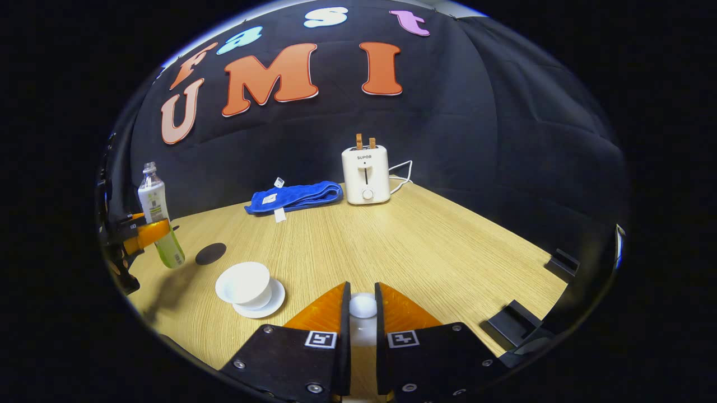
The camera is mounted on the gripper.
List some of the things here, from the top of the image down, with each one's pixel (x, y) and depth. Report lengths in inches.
white toaster: [366, 172]; 19.5 in
blue towel: [295, 197]; 22.7 in
white cup: [245, 285]; 7.0 in
white saucer: [278, 291]; 8.0 in

